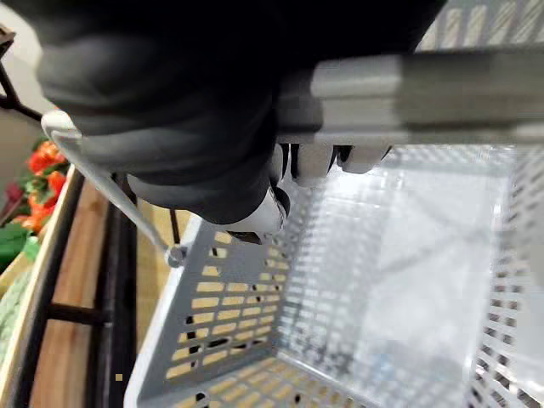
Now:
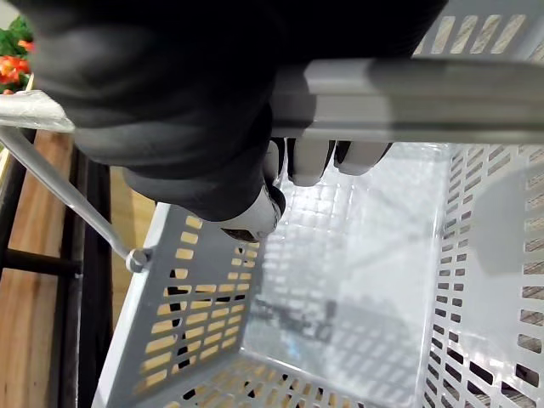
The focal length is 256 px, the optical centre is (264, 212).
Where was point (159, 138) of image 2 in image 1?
on the gripper
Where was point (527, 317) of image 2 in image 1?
out of view
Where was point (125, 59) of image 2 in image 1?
on the gripper
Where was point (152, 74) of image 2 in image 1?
on the gripper
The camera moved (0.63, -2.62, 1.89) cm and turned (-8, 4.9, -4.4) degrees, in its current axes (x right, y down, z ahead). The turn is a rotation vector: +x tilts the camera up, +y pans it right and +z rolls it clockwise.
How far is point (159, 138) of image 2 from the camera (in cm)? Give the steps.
Match in image 1: it moves with the camera, so can't triangulate
Depth by eye ≈ 5.1 cm
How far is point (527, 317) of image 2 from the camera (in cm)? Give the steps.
Match in image 1: out of view, so can't triangulate
Depth by eye ≈ 20.1 cm
